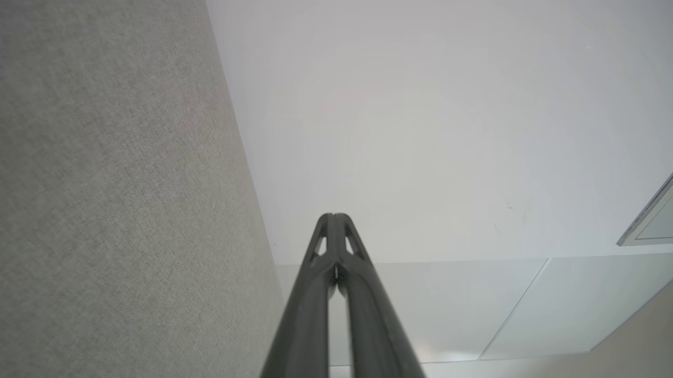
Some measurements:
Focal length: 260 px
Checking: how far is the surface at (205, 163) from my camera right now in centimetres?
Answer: 24.9 cm
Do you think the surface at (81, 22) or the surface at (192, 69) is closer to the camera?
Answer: the surface at (81, 22)
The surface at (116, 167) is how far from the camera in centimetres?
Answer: 15.2 cm
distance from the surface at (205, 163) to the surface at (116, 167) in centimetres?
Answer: 9.8 cm
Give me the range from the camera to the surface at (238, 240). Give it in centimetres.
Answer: 31.2 cm
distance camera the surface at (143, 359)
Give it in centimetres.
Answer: 16.5 cm
